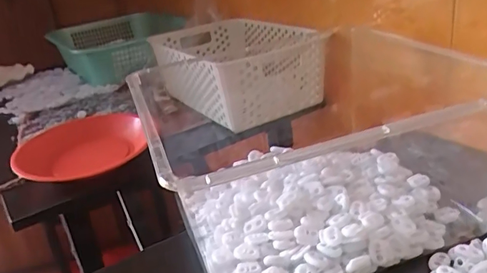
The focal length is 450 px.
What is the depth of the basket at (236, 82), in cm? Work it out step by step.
Opposite edges: (164, 84), (324, 48)
Physical size ≈ 29.5 cm
Apparent size = √((324 - 164)² + (84 - 48)²) = 164 px
Distance = focal length × physical size / apparent size = 450 × 29.5 / 164 = 80.9 cm
